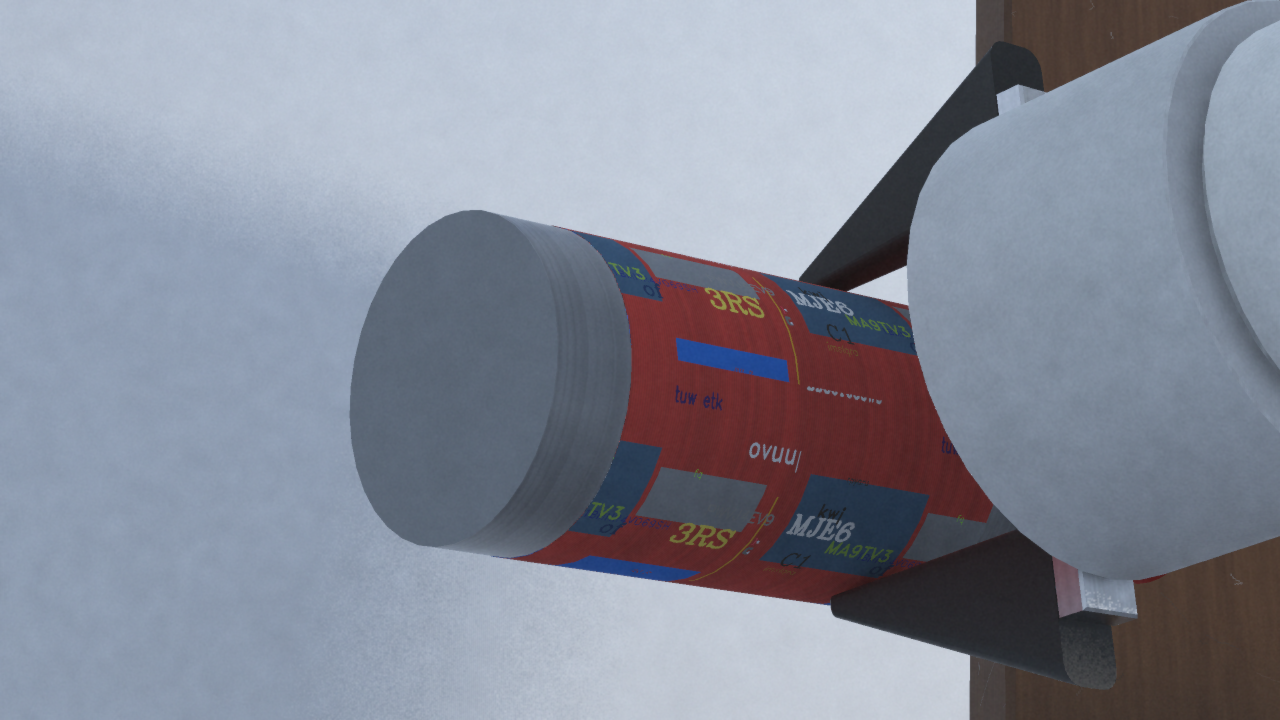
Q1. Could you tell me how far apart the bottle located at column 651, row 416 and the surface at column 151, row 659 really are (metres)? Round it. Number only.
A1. 1.2

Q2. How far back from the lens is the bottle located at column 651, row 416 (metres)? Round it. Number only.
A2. 0.5

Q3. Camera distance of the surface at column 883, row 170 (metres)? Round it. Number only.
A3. 2.1

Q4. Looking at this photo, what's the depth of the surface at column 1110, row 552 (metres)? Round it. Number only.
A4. 0.5

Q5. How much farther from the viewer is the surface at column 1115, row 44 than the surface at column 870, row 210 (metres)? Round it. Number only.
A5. 0.5

